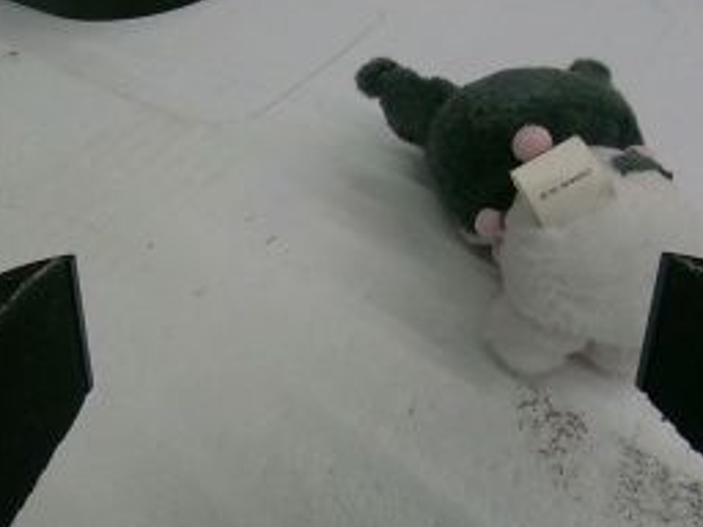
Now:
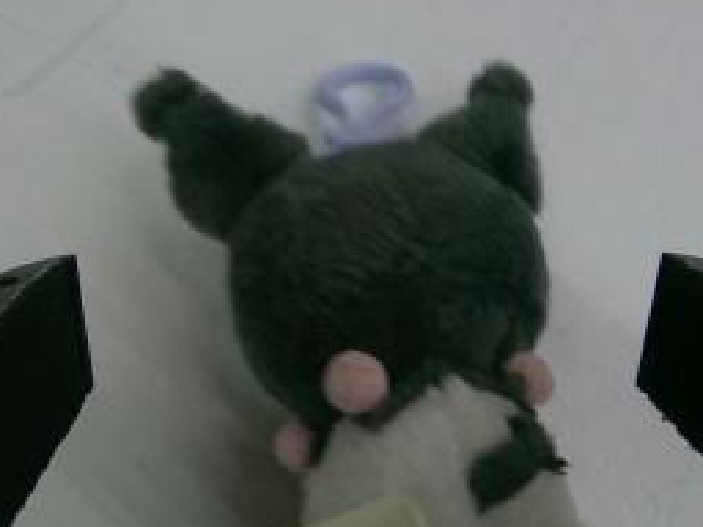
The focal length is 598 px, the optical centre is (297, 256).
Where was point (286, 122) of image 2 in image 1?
hidden
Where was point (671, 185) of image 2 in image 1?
out of view
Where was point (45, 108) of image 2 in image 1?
[274, 122]
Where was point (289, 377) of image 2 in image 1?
[484, 169]
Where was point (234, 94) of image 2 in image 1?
hidden
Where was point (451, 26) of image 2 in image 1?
hidden
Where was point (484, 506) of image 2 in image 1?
[625, 173]
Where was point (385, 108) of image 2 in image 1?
hidden
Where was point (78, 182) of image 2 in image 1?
[301, 155]
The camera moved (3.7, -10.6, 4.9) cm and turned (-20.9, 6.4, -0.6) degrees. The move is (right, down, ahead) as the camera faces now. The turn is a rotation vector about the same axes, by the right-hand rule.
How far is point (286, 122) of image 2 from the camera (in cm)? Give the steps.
Match in image 1: hidden, so can't triangulate
Depth by eye ≈ 17.1 cm
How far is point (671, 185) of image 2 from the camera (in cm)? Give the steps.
Match in image 1: out of view, so can't triangulate
Depth by eye ≈ 16.6 cm
